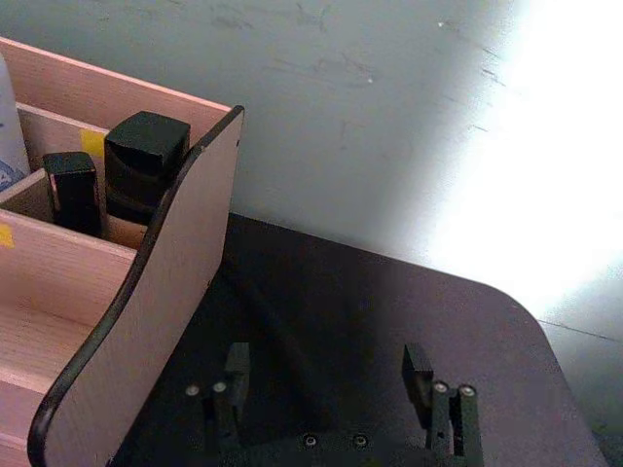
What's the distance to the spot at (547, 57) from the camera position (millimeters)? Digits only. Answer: 283
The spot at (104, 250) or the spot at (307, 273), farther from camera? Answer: spot at (307, 273)
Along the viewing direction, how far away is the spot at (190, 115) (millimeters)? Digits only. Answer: 243
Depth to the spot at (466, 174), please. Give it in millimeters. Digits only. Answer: 344
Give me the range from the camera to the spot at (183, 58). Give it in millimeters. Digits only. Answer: 314
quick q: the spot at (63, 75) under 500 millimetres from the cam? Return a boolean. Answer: true
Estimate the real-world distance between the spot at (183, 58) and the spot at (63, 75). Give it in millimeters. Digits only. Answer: 99
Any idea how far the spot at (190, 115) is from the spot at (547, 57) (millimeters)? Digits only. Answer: 263
